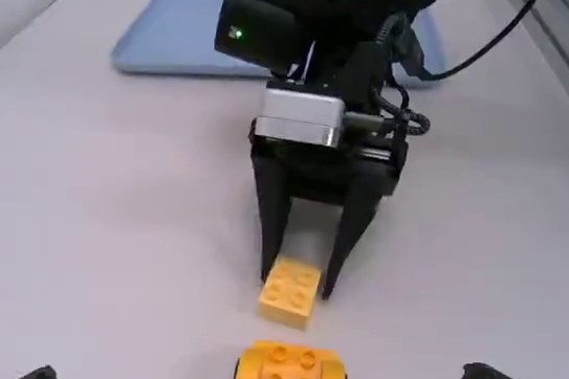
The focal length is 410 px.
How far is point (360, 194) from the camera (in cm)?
24.4
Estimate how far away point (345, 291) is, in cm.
27.7
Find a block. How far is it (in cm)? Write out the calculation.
Pixel: (290, 285)
Opposite edges: (279, 321), (299, 262)
Size in pixels = sqrt((299 - 279)^2 + (321 - 262)^2) = 62 px
True size: about 4.0 cm
Distance = focal length * true size / size in pixels = 410 * 4.0 / 62 = 26.5 cm
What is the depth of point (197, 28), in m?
0.53
